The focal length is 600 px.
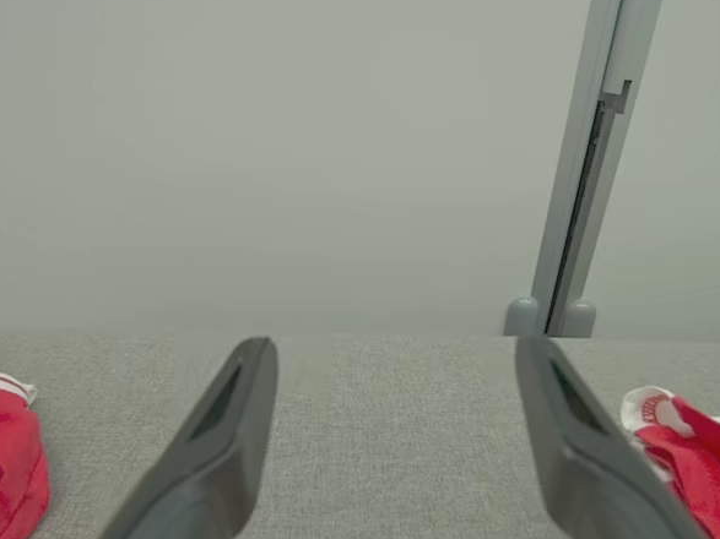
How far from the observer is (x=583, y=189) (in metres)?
0.70

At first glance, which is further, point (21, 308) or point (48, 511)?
point (21, 308)

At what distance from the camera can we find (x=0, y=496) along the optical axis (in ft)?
0.78

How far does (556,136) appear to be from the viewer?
0.66 m

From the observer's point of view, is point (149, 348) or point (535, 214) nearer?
point (149, 348)

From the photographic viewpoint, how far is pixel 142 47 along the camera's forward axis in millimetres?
626

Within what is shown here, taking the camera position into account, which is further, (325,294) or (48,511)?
(325,294)

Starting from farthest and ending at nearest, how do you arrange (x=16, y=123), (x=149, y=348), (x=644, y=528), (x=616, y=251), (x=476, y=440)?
(x=616, y=251) → (x=16, y=123) → (x=149, y=348) → (x=476, y=440) → (x=644, y=528)

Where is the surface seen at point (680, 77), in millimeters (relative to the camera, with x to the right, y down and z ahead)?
(344, -207, 631)

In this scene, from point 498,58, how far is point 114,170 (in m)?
0.42

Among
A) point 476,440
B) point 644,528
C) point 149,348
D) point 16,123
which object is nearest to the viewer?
point 644,528

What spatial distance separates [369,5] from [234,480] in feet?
1.98

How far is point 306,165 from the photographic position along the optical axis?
0.68m

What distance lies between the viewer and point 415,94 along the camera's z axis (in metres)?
0.64

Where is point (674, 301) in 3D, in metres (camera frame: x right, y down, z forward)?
(0.409, 0.041, 0.748)

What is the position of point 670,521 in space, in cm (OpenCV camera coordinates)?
(3.6, 2.9, 6.4)

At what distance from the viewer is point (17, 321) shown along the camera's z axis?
0.76 m

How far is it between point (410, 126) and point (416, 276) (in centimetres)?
17.9

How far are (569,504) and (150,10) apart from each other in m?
0.65

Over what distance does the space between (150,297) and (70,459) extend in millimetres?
474

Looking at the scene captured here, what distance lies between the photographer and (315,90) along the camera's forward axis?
643 millimetres

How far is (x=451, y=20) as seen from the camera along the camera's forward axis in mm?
613
